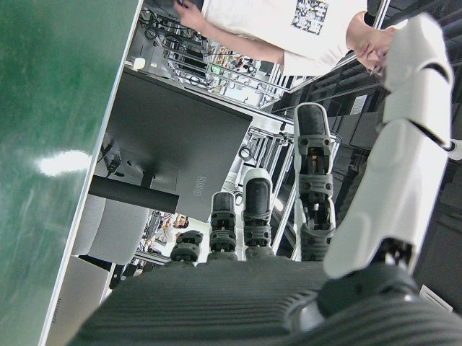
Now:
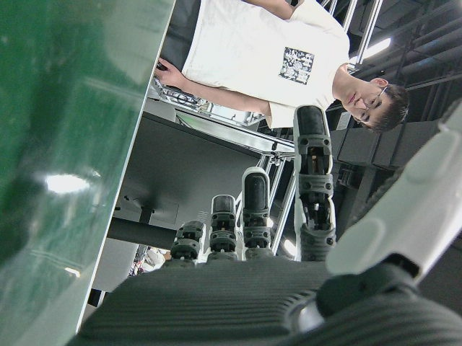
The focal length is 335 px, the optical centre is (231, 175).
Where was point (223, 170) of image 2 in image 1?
[219, 135]
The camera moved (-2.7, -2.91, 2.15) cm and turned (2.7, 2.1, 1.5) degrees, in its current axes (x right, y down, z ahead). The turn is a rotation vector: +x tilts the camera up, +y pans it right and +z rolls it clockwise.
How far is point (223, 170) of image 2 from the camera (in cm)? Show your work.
Same point in image 1: (219, 135)
Lens distortion: small
With the camera's turn undone = (219, 135) rotated by (-2.7, -2.1, -1.5) degrees = (206, 151)
Disparity in y = 151 - 170 = -19 px
Pixels from centre = 151 - 175 = -24 px
Depth = (focal length · move down - pixels from centre · move ahead) / disparity = (335 · (-2.91) - (-24) · 2.15) / (-19) = (-974.85 - (-51.6)) / (-19) = -923.25 / (-19) = 48.6 cm
